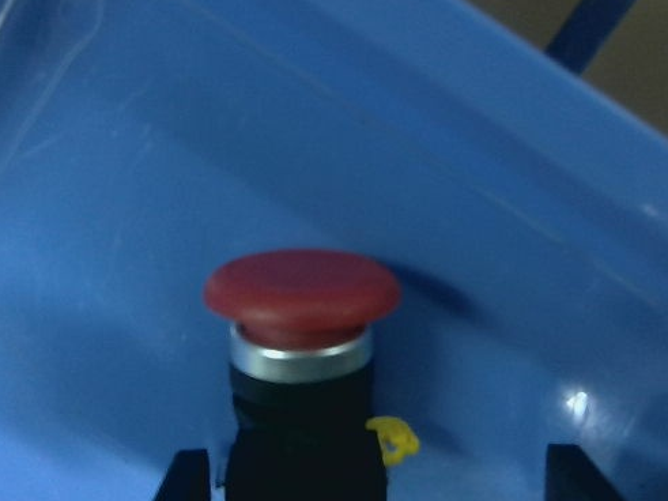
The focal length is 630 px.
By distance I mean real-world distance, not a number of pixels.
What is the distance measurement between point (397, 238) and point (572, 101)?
1.89 inches

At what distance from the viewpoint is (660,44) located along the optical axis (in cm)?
13.9

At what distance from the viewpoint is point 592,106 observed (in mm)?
111

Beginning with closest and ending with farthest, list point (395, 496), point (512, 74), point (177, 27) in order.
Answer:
point (512, 74) → point (177, 27) → point (395, 496)

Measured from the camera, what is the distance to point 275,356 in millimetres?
115

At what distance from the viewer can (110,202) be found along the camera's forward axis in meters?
0.140

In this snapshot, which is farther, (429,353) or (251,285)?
(429,353)

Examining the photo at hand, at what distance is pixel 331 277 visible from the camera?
0.119 meters

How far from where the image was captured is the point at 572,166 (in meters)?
0.115

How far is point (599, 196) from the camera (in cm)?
11.8

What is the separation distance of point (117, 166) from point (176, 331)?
4.0 centimetres

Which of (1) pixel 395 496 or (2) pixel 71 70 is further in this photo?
(1) pixel 395 496

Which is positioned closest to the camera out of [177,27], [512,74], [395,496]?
[512,74]

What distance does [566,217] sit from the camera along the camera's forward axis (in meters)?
0.137

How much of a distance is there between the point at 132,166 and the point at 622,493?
121 mm

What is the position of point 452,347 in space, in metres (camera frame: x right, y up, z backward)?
(0.028, -0.023, -0.149)

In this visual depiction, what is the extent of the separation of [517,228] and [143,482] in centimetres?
10.7

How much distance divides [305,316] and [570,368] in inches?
2.91

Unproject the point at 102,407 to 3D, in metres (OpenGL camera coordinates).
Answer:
(-0.055, -0.037, -0.149)

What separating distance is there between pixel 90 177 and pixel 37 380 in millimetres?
50

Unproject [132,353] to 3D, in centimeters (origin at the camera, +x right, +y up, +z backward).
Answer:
(-4.7, -2.4, -14.6)

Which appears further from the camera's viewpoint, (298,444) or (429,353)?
(429,353)

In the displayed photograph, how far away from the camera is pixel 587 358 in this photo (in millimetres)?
149
